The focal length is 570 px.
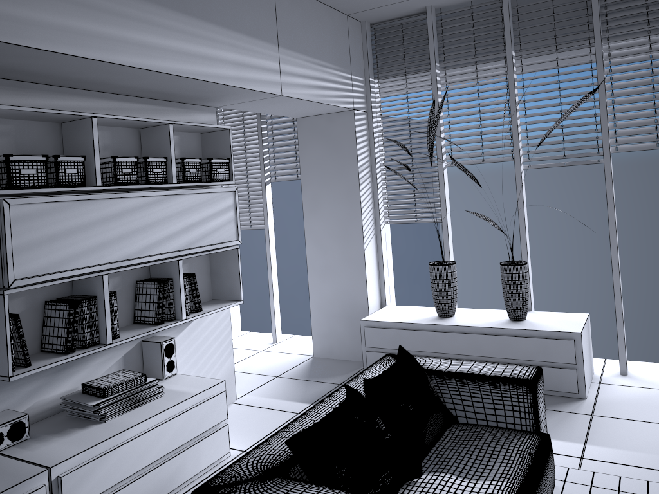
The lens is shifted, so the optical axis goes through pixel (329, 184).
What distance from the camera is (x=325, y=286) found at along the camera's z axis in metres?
5.17

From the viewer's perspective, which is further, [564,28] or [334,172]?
[334,172]

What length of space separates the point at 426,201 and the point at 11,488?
12.1ft

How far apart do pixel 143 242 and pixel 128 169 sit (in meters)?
0.42

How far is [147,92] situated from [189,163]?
507mm

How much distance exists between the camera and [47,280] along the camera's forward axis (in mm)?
2697

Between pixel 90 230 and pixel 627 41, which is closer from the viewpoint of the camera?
pixel 90 230

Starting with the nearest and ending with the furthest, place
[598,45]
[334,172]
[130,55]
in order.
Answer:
[130,55]
[598,45]
[334,172]

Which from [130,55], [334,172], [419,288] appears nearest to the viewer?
[130,55]

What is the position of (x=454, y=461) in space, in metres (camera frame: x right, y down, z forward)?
(0.55, 1.22, 2.49)

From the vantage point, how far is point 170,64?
309 centimetres

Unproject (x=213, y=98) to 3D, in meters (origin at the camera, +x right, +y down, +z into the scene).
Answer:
(-0.80, -0.59, 3.90)

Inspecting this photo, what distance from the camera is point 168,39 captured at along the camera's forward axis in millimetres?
3082

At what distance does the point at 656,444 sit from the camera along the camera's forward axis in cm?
314

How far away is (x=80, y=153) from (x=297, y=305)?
988 cm

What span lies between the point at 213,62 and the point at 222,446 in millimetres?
2251

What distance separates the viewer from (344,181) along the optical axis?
504cm

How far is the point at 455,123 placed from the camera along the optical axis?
492 cm

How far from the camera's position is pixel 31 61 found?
8.54 feet

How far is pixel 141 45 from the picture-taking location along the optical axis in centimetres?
291

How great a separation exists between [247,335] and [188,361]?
241cm

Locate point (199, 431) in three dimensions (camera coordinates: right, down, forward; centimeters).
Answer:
(-72, 137, 313)
